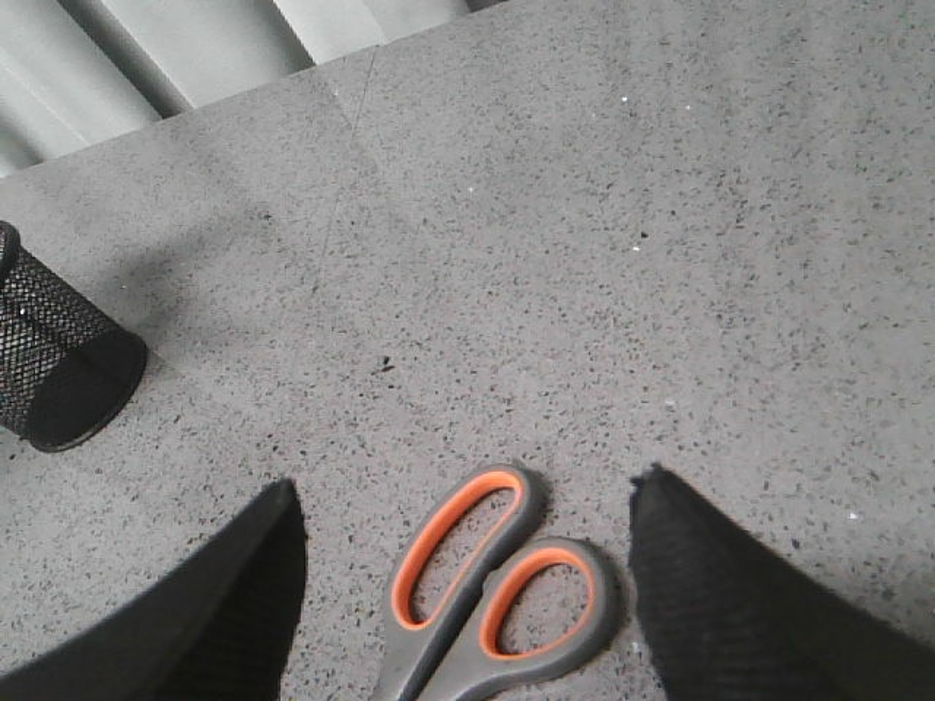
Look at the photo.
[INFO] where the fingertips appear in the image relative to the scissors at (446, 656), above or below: above
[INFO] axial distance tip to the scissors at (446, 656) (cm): 8.7
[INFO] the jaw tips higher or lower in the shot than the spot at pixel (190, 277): lower
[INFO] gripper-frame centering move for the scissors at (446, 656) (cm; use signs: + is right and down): [-0.8, 11.2]
